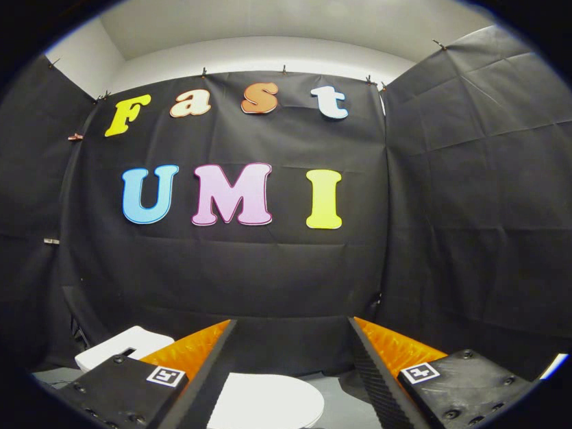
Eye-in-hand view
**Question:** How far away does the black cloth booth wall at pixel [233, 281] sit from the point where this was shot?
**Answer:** approx. 0.944 m

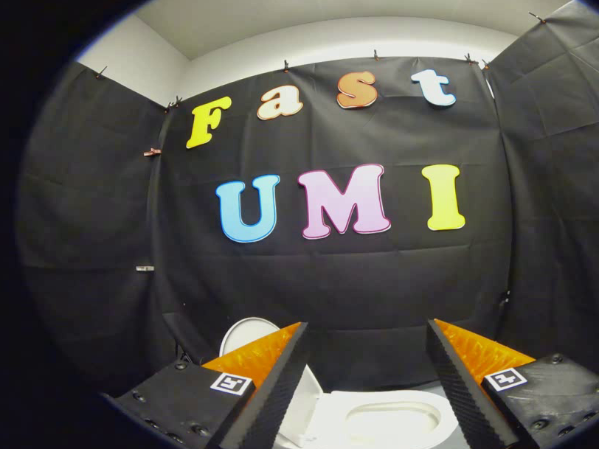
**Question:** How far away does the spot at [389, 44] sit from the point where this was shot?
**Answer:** approx. 0.943 m

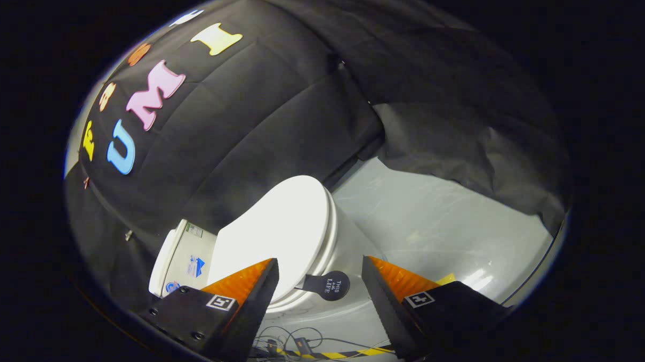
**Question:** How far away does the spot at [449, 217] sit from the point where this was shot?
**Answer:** approx. 0.544 m

